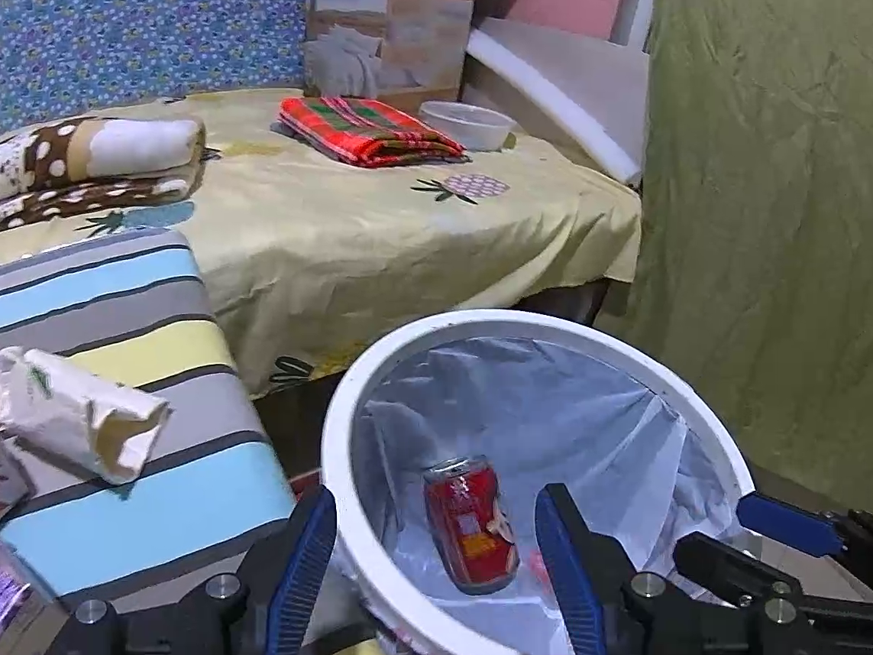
how far the yellow sheet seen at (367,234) from the red plaid cloth seen at (367,129)
Answer in centimetres. Write numbers in words.

Thirty-five centimetres

how far the box seen at (392,28) from the red cartoon drink can seen at (472,523)
Answer in centimetres. Write numbers in words.

One hundred nine centimetres

how far the spotted blanket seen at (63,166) from the crumpled white wrapper seen at (78,413)
Answer in centimetres. Write numbers in words.

Fifty-seven centimetres

how far the white bin seen at (361,363) from the striped cushion seen at (140,517)
Answer in centimetres. Write numbers in words.

Fourteen centimetres

The red cartoon drink can: how wide? Answer in centimetres. Write numbers in words.

Five centimetres

At what distance from the camera does the yellow sheet appear? Answer in centimetres. Write numbers in words.

Fifty-six centimetres

Which has the lower depth value, the box or the crumpled white wrapper?

The crumpled white wrapper

In terms of distance to the camera, which is greater: the red plaid cloth or the white bin?

The red plaid cloth

